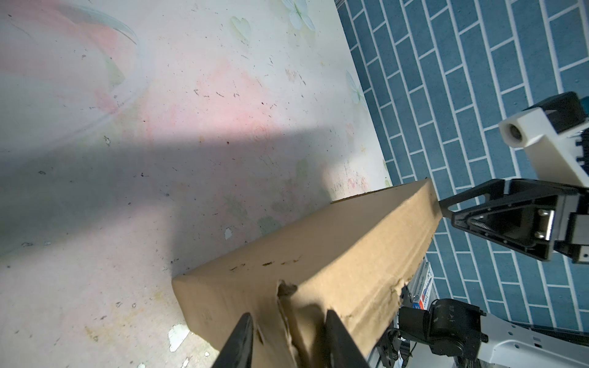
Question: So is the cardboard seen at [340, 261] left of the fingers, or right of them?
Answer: For the cardboard seen at [340, 261], it's right.

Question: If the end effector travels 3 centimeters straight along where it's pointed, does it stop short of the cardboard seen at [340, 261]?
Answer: Nope

